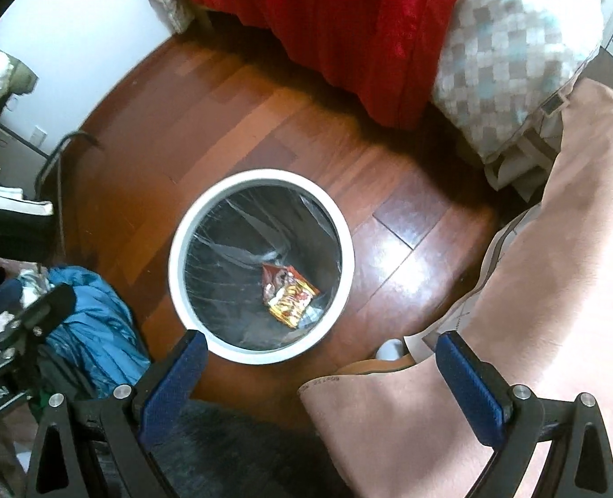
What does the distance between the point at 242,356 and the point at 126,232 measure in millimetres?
694

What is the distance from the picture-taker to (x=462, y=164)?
1.943 ft

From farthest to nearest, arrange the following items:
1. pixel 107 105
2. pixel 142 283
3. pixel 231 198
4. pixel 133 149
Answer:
pixel 107 105, pixel 133 149, pixel 142 283, pixel 231 198

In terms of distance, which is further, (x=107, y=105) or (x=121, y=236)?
(x=107, y=105)

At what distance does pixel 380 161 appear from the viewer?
2.101 feet

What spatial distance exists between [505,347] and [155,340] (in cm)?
76.4

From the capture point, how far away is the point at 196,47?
3.194ft

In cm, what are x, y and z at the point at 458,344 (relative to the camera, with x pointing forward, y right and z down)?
(8.8, 5.7, 3.6)

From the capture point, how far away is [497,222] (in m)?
0.541

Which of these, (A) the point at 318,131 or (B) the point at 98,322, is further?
(A) the point at 318,131

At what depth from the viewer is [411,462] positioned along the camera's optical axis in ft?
0.433

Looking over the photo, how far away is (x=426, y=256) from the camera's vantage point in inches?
22.21

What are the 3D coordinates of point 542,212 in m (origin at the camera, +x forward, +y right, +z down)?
(0.226, 0.267, -0.044)

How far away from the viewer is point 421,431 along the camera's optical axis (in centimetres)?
15.4

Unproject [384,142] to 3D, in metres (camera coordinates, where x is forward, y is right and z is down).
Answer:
(0.650, 0.197, -0.273)

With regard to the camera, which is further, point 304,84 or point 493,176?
point 304,84

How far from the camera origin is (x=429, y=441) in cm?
13.9

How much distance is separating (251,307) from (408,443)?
1.315 feet

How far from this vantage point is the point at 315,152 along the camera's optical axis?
0.683 meters

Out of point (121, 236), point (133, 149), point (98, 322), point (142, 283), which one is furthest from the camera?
point (133, 149)

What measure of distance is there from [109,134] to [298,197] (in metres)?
1.146

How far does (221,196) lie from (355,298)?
0.350 meters

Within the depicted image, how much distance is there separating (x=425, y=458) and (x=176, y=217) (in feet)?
2.551
